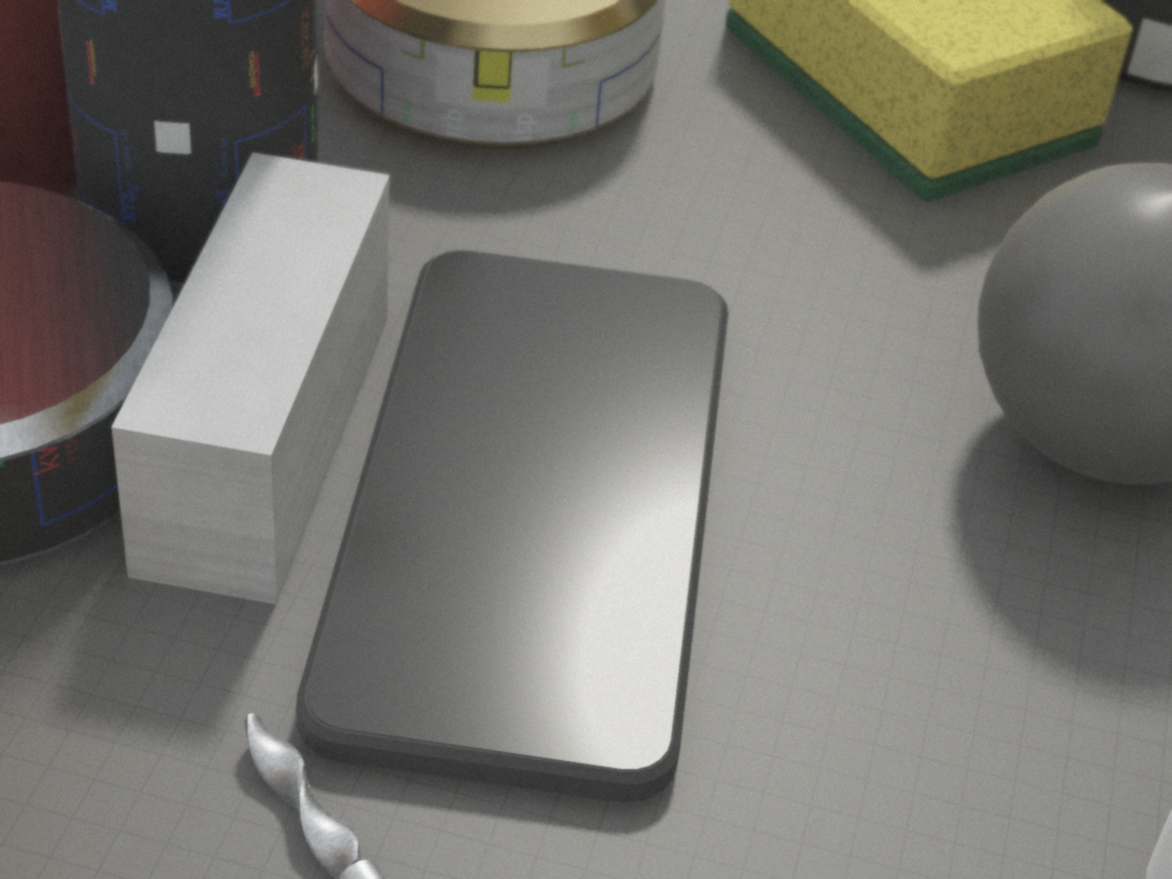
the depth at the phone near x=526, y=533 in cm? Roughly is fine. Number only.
40
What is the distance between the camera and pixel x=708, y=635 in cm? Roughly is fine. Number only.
40
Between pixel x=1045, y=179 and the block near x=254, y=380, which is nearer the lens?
block near x=254, y=380
